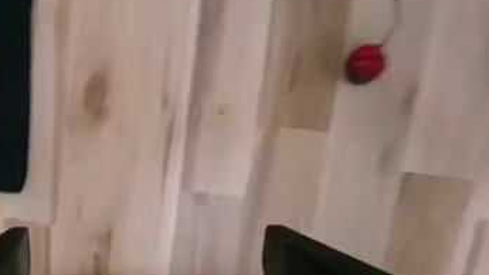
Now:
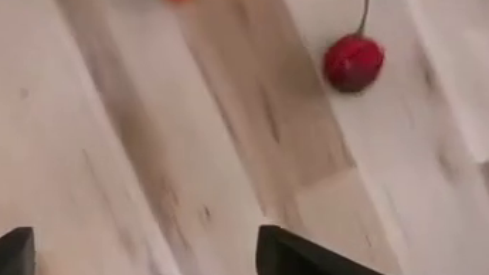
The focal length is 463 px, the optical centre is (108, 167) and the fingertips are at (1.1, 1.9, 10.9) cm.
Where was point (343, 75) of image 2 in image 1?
[354, 68]
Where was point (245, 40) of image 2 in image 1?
[310, 15]
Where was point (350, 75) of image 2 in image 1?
[358, 71]
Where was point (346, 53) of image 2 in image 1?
[364, 54]
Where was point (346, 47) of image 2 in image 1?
[367, 51]
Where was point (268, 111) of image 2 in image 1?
[295, 67]
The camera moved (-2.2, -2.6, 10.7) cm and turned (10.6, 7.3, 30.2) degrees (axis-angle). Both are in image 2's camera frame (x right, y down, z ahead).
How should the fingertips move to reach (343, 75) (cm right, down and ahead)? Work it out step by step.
Same point in image 1: (354, 68)
Lens distortion: small
Corrected for the turn = (354, 68) rotated by (-10.6, -7.3, -30.2) degrees = (223, 69)
Disparity in x = 223 − 343 = -120 px
Pixels from centre = 223 − 108 = 115 px
Depth = (focal length × move right − pixels from centre × move ahead) / disparity = (463 × (-2.2) − 115 × 10.7) / (-120) = (-1018.6 − 1230.5) / (-120) = -2249.1 / (-120) = 18.7 cm
Right of the camera = (x − centre x) × depth / focal length = (343 − 108) × 18.7 / 463 = 9.5 cm
Down from the camera = (y − centre y) × depth / focal length = (75 − 167) × 18.7 / 463 = -3.7 cm
From the fingertips = (right, down, depth) − fingertips = (9.5, -3.7, 18.7) − (1.1, 1.9, 10.9) = (8.4, -5.6, 7.8) cm
Would closing now pinch that exact spot? no
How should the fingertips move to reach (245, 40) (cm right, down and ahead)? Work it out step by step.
Same point in image 1: (310, 15)
Lens distortion: small
Corrected for the turn = (310, 15) rotated by (-10.6, -7.3, -30.2) degrees = (164, 47)
Disparity in x = 164 − 245 = -81 px
Pixels from centre = 164 − 108 = 56 px
Depth = (focal length × move right − pixels from centre × move ahead) / disparity = (463 × (-2.2) − 56 × 10.7) / (-81) = (-1018.6 − 599.2) / (-81) = -1617.8 / (-81) = 20.0 cm
Right of the camera = (x − centre x) × depth / focal length = (245 − 108) × 20.0 / 463 = 5.9 cm
Down from the camera = (y − centre y) × depth / focal length = (40 − 167) × 20.0 / 463 = -5.5 cm
From the fingertips = (right, down, depth) − fingertips = (5.9, -5.5, 20.0) − (1.1, 1.9, 10.9) = (4.8, -7.4, 9.1) cm
Would closing now pinch that exact spot? no
